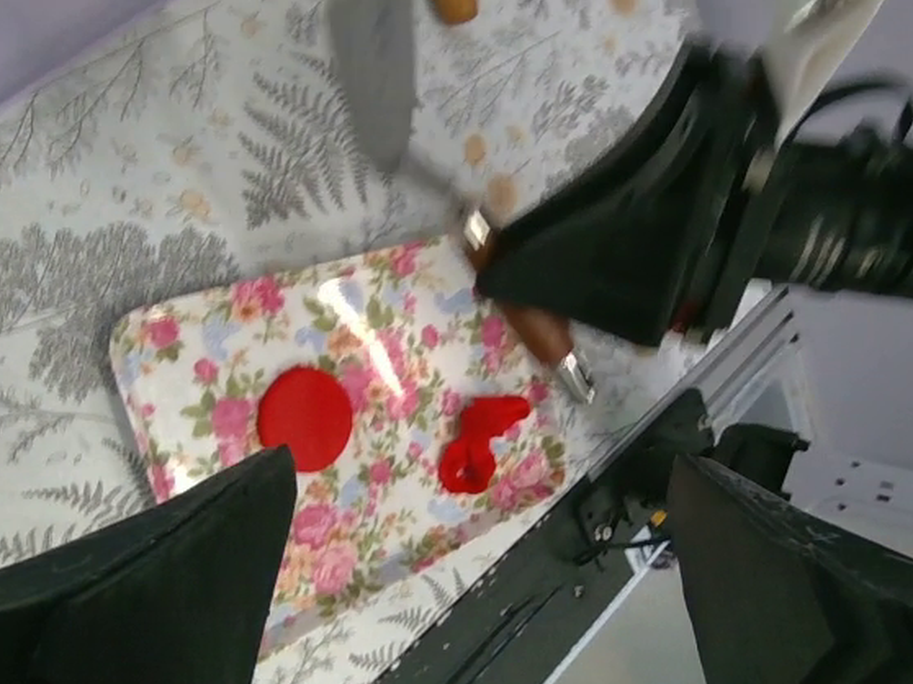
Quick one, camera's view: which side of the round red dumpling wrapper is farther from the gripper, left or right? left
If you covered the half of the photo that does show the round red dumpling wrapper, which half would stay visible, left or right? right
